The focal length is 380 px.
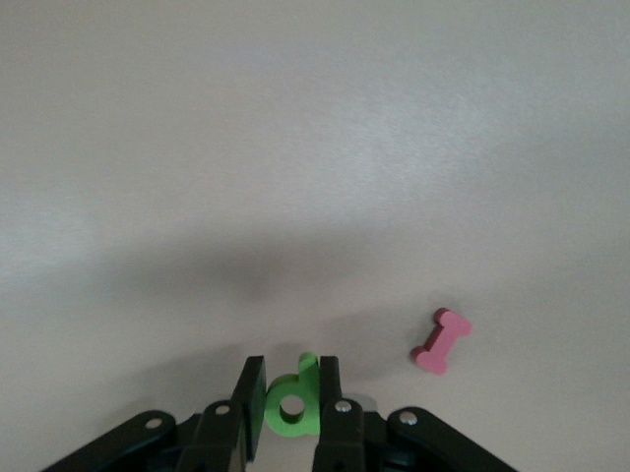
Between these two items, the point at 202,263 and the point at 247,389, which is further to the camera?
the point at 202,263

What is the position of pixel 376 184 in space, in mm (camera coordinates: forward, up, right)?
(184, 26, 29)

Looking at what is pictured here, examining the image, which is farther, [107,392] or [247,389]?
[107,392]

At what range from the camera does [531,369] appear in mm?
192

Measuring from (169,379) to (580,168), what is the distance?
0.23 metres

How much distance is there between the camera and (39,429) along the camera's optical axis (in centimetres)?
19.6

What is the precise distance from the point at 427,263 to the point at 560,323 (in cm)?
7.5

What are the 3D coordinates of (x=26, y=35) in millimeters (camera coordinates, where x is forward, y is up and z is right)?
(177, 95, -136)

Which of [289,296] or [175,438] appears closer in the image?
[175,438]

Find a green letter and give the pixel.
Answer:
(292, 403)

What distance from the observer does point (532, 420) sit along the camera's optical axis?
7.67 inches

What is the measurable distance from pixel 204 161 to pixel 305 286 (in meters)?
0.08

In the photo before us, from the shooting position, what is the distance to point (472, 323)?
0.19m

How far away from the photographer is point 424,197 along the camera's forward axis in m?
0.18

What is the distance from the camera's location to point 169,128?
18.1 cm

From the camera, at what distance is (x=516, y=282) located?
18.8 centimetres

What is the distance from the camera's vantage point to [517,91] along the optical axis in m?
0.18

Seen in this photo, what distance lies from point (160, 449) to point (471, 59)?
7.78 inches
